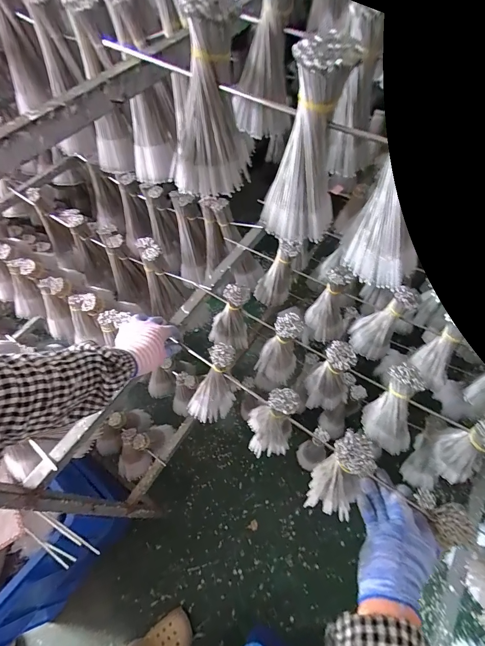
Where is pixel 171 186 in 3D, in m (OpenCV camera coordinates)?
(-0.185, -0.355, 0.820)

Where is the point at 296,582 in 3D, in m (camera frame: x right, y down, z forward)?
(0.163, 0.782, 0.948)

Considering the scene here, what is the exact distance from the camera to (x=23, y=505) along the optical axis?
0.473 m

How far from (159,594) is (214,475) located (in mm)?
362

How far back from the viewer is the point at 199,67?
28.8cm

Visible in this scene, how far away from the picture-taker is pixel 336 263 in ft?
2.447

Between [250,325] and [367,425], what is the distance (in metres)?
0.504

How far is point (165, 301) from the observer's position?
827 mm

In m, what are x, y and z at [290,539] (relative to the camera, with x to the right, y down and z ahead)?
(0.153, 0.694, 1.010)

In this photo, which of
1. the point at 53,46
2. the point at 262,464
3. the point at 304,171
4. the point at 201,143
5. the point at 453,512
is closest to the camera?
the point at 304,171

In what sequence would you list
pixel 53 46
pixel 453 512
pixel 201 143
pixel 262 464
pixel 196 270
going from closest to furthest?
pixel 201 143 → pixel 453 512 → pixel 53 46 → pixel 196 270 → pixel 262 464

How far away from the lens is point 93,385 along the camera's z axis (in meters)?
0.416

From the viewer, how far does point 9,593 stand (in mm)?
646

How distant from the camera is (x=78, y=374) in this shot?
15.34 inches

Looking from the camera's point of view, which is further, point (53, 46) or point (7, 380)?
point (53, 46)

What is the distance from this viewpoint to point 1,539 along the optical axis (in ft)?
2.127

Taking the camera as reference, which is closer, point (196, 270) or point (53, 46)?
point (53, 46)

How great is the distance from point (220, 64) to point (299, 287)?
121.1 cm

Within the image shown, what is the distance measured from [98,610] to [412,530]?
1063 millimetres

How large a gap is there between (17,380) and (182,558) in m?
0.988

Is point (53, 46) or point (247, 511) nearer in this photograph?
point (53, 46)

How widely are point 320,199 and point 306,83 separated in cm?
10.5

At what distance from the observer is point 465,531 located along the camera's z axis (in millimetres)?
376
